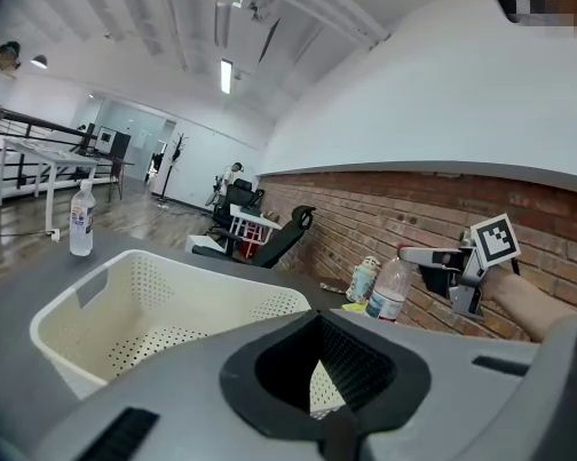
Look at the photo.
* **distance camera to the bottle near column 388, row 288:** 0.27 metres
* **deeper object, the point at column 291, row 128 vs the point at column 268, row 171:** the point at column 268, row 171
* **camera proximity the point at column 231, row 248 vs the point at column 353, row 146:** the point at column 353, row 146
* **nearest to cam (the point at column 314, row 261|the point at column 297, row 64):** the point at column 314, row 261
